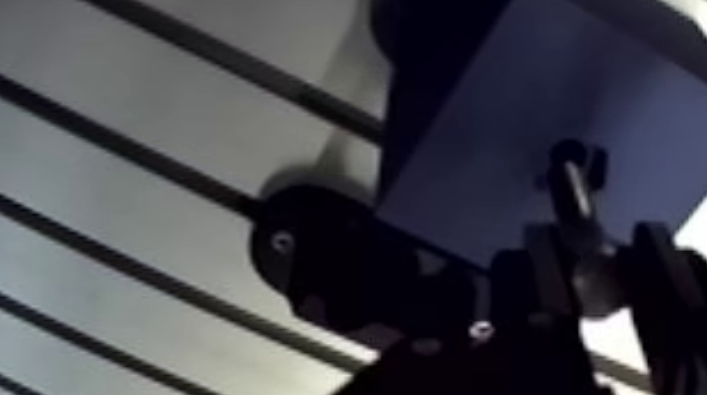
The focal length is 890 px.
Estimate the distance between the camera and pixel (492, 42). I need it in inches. Approximately 7.9 inches.
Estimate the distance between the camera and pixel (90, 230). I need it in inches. Approximately 13.0 inches.
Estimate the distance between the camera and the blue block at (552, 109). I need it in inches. Approximately 8.3 inches.
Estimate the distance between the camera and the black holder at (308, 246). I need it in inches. Approximately 12.0 inches.
